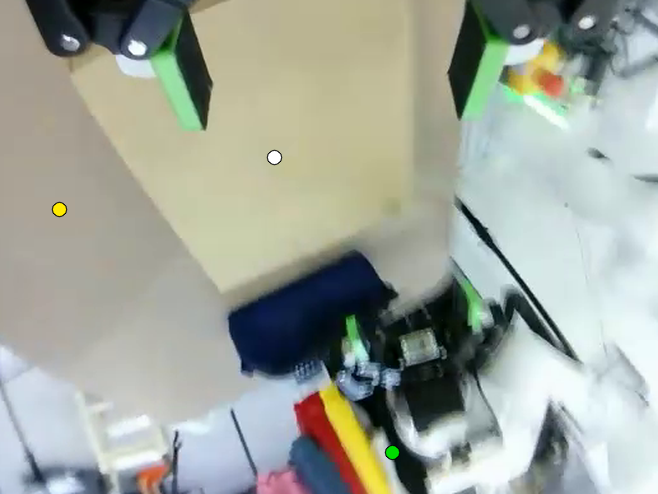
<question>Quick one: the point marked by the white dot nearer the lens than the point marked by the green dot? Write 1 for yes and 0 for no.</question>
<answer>1</answer>
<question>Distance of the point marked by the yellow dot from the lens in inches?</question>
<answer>13.4 inches</answer>
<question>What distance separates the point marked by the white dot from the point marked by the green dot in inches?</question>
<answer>60.8 inches</answer>
